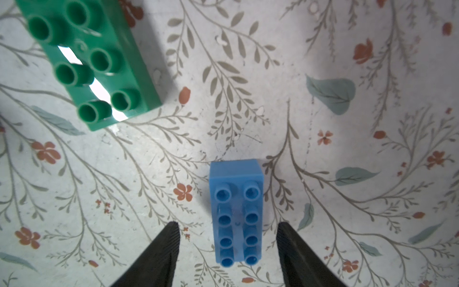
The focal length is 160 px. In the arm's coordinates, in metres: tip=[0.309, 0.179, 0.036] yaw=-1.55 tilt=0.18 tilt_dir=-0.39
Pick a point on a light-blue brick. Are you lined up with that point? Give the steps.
Light-blue brick: pixel (235, 211)
Going straight down, the gripper lands at: (228, 229)
Offset right in the picture ≈ 0.004 m
Offset up in the picture ≈ 0.011 m
Picture right, in the arm's axes = (cos(yaw), sin(yaw)) = (cos(-1.55), sin(-1.55)) = (0.021, -1.000)
Picture up, in the arm's axes = (-sin(yaw), cos(yaw)) = (1.000, 0.021)
Move = offset right * picture right + offset up * picture up = 0.004 * (0.021, -1.000) + 0.011 * (1.000, 0.021) = (0.011, -0.004) m
Target = tip + move = (0.309, 0.179) + (0.011, -0.004) = (0.320, 0.175) m
Distance to move = sqrt(0.011^2 + (-0.004)^2) = 0.012 m
Lined up (within 0.02 m)? 0.012 < 0.02, so yes
